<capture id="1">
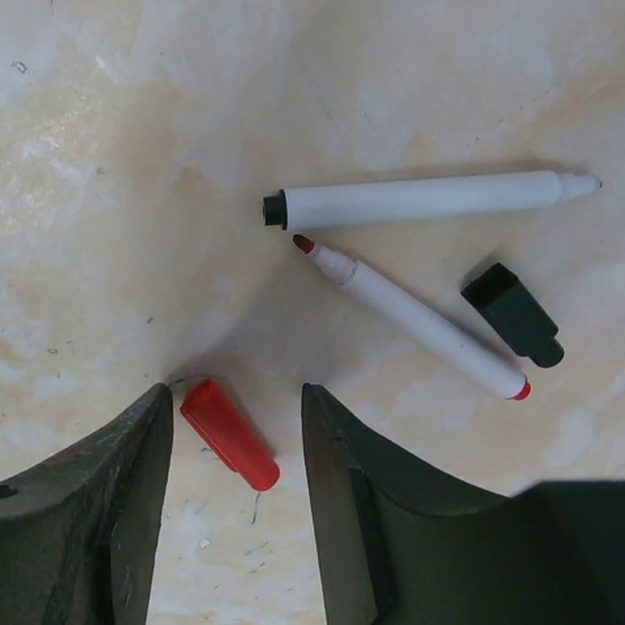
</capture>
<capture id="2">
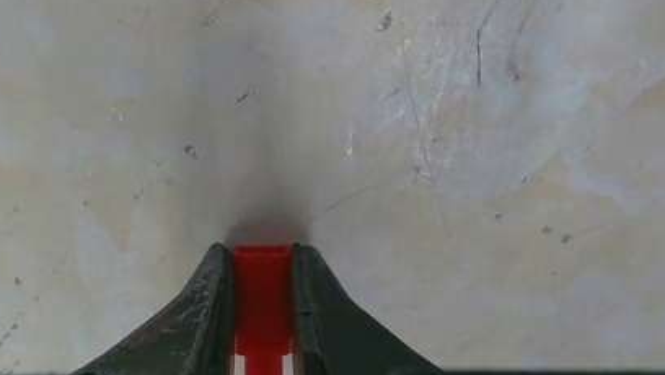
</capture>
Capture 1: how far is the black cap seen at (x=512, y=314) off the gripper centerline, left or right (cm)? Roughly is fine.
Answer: Best guess: 7 centimetres to the right.
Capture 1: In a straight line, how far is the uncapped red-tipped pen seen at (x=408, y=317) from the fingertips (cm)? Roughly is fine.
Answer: I estimate 5 centimetres.
